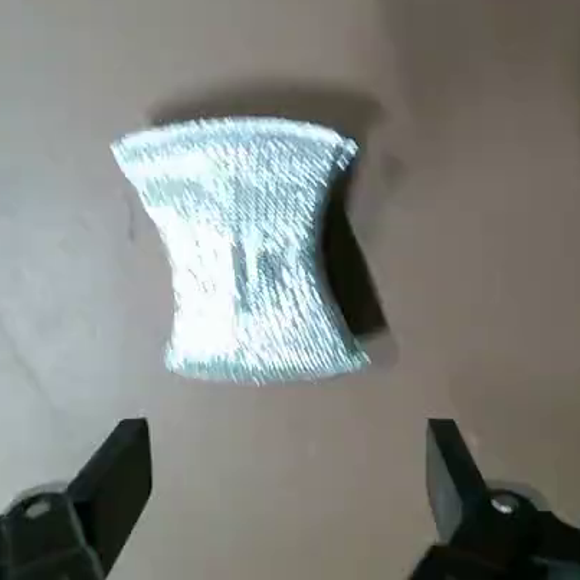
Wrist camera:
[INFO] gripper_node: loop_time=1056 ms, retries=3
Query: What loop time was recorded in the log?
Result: The recorded loop time was 1056 ms.
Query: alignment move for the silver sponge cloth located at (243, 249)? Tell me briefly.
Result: About 2.5 centimetres to the left and 4.0 centimetres up.
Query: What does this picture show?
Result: A shiny silver object with inward-curving sides lies on a plain brownish-grey surface, with two black gripper fingers at the bottom corners.
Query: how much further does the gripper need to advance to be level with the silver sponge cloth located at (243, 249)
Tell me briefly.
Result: 8.6 centimetres more.
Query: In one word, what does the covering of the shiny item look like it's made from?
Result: Fabric
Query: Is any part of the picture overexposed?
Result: Yes, the left part of the shiny object is washed out to white by glare.
